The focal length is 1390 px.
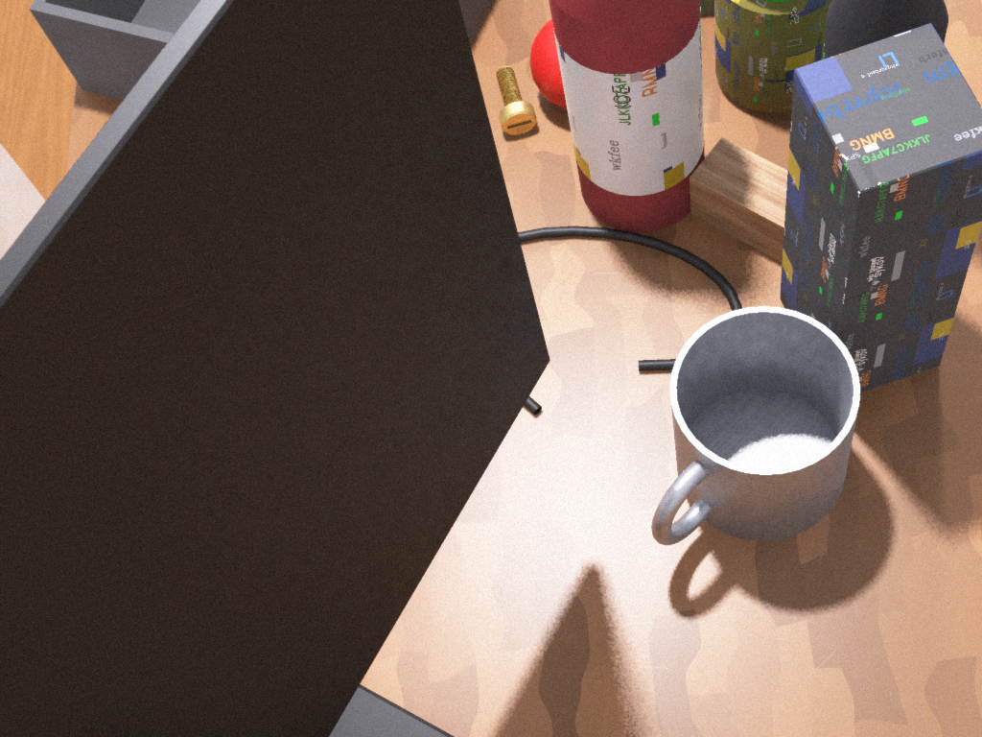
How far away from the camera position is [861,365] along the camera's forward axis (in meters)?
0.73

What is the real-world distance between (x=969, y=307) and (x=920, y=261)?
14.5 centimetres

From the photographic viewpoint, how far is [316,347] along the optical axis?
438 millimetres

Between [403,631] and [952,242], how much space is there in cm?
34.4

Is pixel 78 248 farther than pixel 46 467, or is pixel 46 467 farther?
pixel 46 467

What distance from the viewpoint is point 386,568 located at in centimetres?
56.7

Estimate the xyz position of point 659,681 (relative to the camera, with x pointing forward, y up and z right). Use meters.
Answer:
(0.711, -0.160, 0.086)

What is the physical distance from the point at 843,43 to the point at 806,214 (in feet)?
0.31

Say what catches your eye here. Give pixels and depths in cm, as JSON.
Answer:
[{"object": "block", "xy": [741, 196], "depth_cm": 79.0}, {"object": "mug", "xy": [759, 418], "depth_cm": 76.4}]

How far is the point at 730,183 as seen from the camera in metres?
0.80

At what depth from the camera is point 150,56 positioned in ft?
2.86

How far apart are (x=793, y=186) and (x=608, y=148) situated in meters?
0.12

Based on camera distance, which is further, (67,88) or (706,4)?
(67,88)

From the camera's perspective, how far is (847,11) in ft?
2.26

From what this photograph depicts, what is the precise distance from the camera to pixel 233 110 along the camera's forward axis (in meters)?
0.35

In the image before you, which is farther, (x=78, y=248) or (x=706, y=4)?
(x=706, y=4)

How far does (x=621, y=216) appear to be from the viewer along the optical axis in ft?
2.69

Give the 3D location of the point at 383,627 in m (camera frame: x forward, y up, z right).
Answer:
(0.590, -0.110, -0.046)
